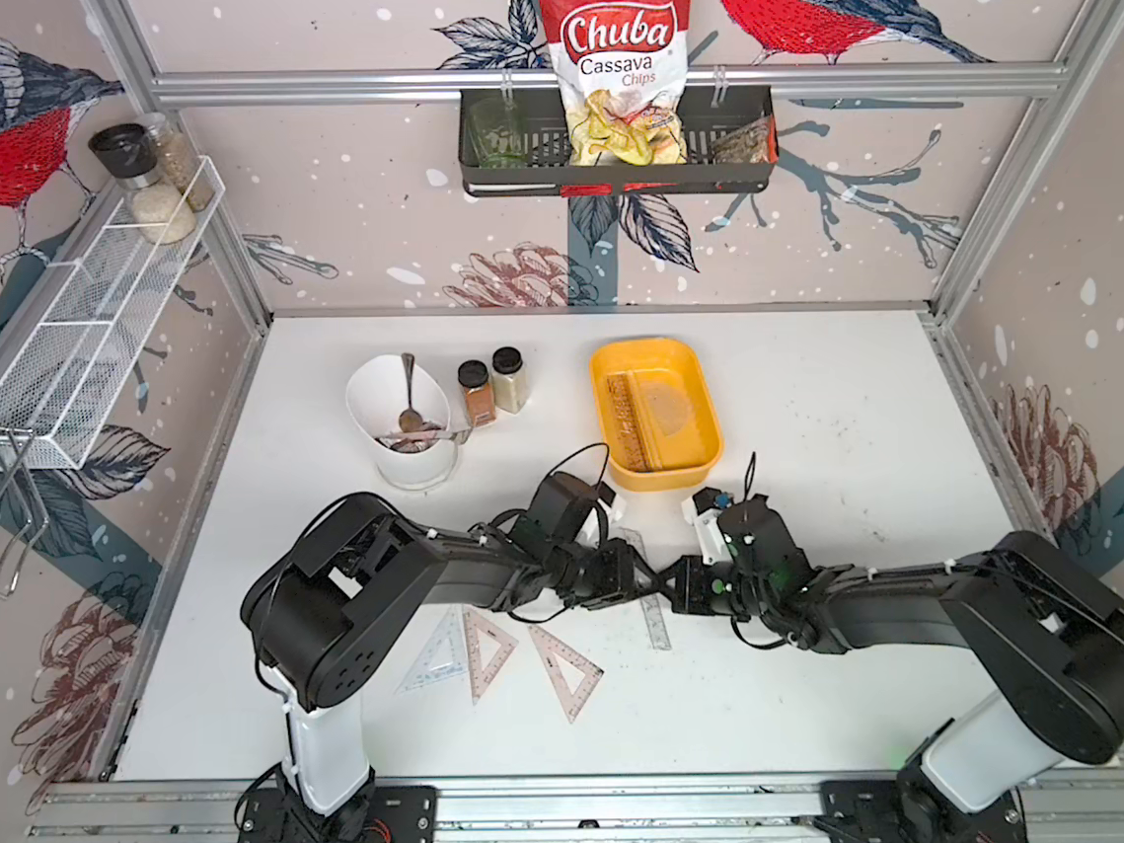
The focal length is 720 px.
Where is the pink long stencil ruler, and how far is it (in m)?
(626, 404), 1.094 m
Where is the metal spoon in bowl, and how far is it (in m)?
(411, 421), 1.027 m
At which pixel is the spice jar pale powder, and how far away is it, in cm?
(510, 380), 103.6 cm
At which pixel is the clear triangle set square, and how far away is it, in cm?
(424, 674), 85.0 cm
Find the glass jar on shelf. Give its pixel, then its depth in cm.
(179, 159), 86.3 cm
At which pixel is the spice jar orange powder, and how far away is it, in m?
(481, 398), 1.047 m
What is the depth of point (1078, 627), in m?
0.49
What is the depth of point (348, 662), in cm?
47.5
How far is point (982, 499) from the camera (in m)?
1.00
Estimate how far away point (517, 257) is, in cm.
120.9
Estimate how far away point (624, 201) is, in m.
1.14
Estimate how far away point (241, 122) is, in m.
1.02
